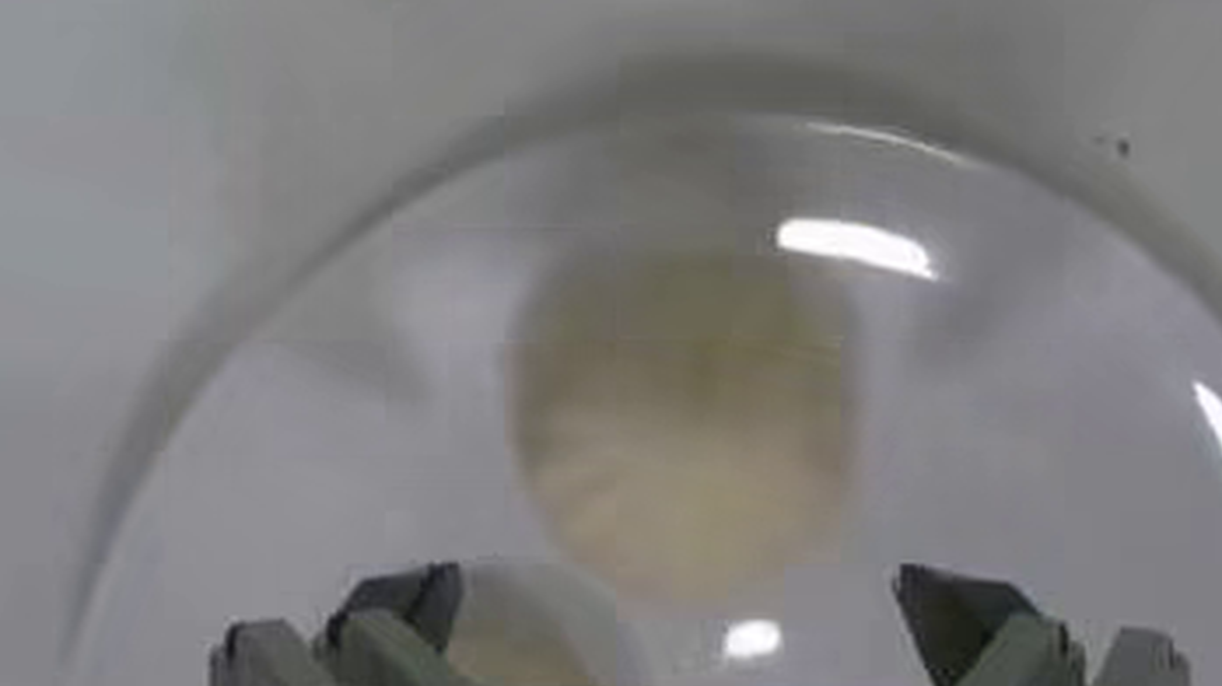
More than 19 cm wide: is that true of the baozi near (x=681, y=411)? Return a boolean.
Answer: False
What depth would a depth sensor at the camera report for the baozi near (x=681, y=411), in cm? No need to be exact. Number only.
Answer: 27
